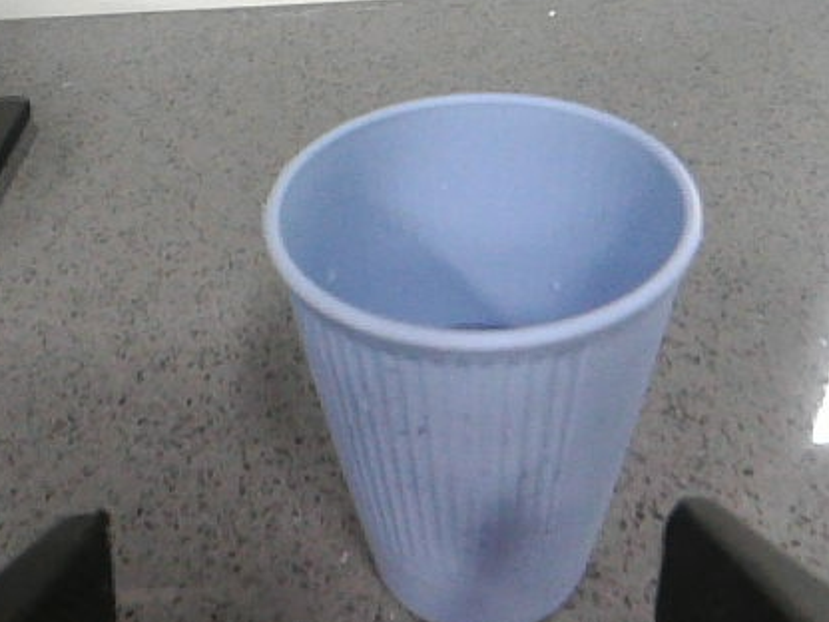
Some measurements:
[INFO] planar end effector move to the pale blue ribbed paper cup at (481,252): Right 0.022 meters, then up 0.002 meters
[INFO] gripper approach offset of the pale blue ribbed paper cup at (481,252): 0.127 meters
